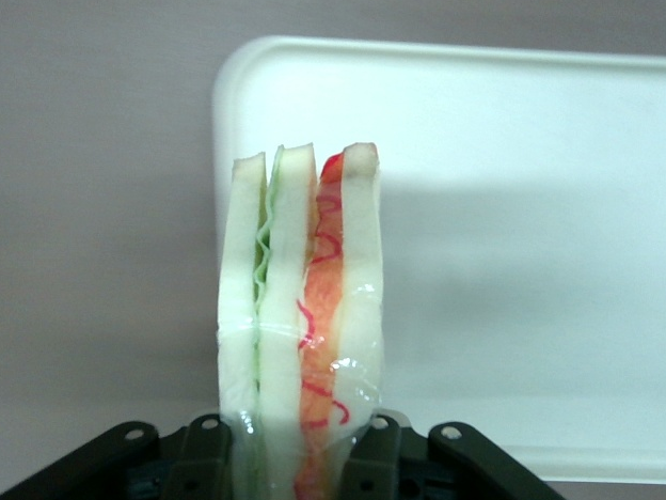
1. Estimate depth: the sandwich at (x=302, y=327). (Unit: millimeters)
112
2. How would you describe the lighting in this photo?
The lighting is rather dim, with a greyish cast over the scene.
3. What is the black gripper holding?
The gripper is holding a sandwich in clear wrapping.
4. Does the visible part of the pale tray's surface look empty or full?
Empty
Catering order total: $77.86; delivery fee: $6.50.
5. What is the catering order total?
The catering order total is $77.86.
